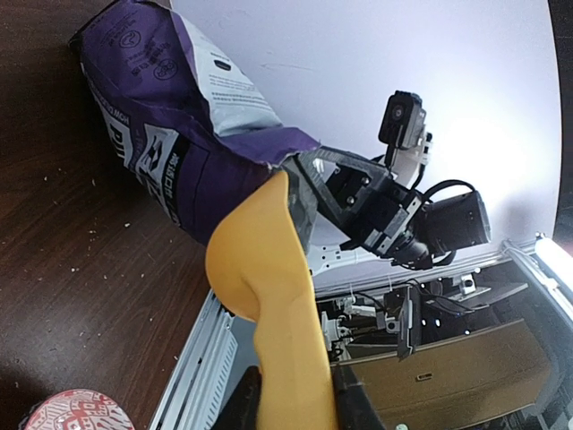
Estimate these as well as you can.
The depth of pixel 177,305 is 0.394 metres.
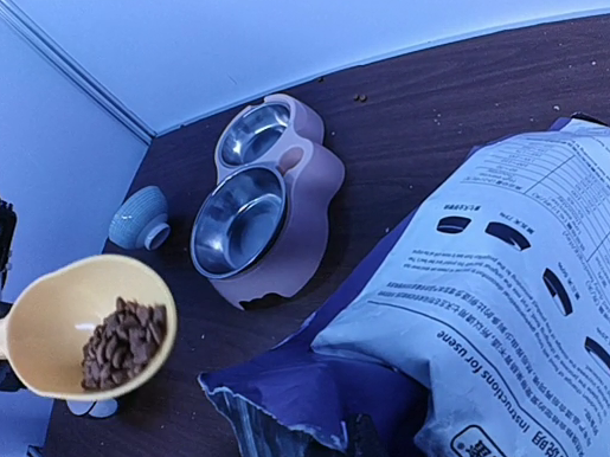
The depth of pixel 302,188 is 0.430 metres.
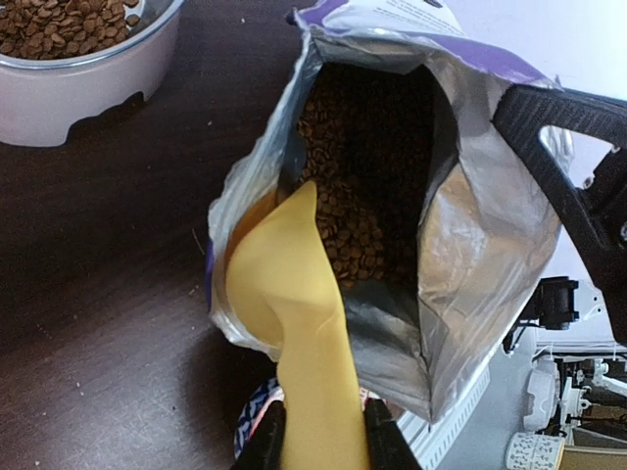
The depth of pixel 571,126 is 0.074 metres.
